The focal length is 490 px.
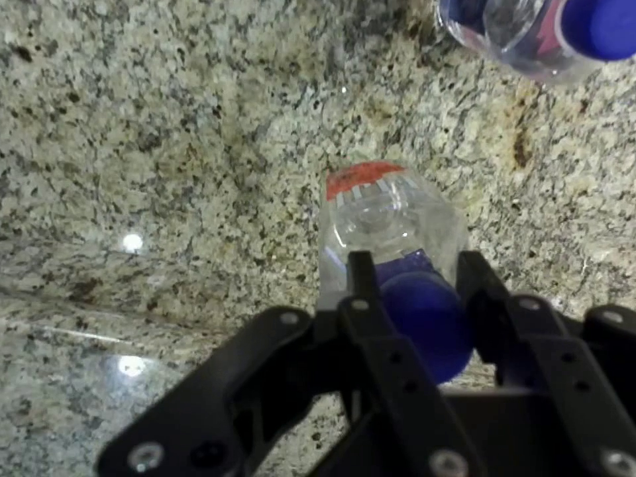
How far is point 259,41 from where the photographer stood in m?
0.348

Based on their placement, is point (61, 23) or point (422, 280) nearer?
point (422, 280)

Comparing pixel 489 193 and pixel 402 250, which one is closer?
pixel 402 250

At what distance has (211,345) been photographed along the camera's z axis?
349mm

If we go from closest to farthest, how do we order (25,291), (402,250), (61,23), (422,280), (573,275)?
(422,280)
(402,250)
(61,23)
(25,291)
(573,275)

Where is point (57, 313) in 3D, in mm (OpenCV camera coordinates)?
(-181, 52, 344)

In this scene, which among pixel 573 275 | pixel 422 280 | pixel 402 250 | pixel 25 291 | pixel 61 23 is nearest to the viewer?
pixel 422 280

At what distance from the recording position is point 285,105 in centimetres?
37.0

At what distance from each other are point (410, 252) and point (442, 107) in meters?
0.217

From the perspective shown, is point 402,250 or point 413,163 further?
point 413,163

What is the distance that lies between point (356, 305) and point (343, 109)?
268 mm

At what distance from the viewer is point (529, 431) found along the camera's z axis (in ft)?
0.281

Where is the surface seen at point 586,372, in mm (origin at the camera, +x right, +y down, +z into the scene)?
(52, 26, 92)

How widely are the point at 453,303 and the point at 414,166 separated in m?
0.253

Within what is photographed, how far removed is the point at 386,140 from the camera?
0.381 m

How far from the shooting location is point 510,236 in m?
0.421

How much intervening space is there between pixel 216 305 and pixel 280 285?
0.221ft

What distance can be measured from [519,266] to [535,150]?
110mm

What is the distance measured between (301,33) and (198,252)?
205 millimetres

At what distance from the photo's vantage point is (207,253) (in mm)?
437

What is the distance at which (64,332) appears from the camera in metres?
0.337

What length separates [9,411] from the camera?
374 millimetres

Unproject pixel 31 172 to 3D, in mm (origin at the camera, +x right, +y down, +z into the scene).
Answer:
(-233, -54, 402)
